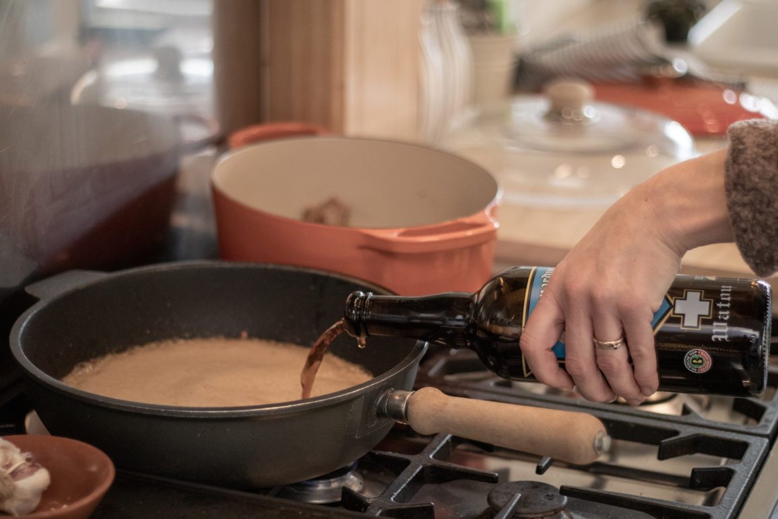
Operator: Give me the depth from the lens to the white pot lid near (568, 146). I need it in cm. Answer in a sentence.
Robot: In camera coordinates, the white pot lid near (568, 146) has a depth of 140.2 centimetres.
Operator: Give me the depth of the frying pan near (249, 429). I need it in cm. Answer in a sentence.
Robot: In camera coordinates, the frying pan near (249, 429) has a depth of 78.4 centimetres.
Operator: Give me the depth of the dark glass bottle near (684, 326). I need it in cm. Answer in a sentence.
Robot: In camera coordinates, the dark glass bottle near (684, 326) has a depth of 81.6 centimetres.
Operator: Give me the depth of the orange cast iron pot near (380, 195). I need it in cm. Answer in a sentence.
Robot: In camera coordinates, the orange cast iron pot near (380, 195) has a depth of 116.5 centimetres.
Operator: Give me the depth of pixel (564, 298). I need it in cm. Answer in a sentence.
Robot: In camera coordinates, pixel (564, 298) has a depth of 80.0 centimetres.
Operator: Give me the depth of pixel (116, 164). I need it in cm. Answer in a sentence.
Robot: In camera coordinates, pixel (116, 164) has a depth of 105.4 centimetres.
